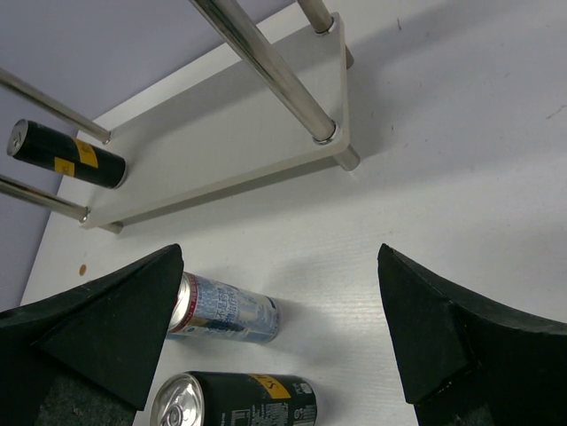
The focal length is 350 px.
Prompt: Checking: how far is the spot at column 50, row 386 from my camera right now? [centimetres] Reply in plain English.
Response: The spot at column 50, row 386 lies at roughly 7.3 cm from the camera.

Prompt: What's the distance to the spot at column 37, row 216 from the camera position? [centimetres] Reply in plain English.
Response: The z-distance from the camera to the spot at column 37, row 216 is 82.1 cm.

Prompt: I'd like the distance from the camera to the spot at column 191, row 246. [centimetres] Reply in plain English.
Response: The camera sees the spot at column 191, row 246 at a depth of 50.7 cm.

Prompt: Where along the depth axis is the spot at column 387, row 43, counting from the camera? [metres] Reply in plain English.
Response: Looking through the camera, the spot at column 387, row 43 is about 0.443 m away.

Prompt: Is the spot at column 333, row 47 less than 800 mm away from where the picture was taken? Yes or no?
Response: yes

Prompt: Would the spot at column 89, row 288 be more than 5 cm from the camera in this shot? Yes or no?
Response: yes

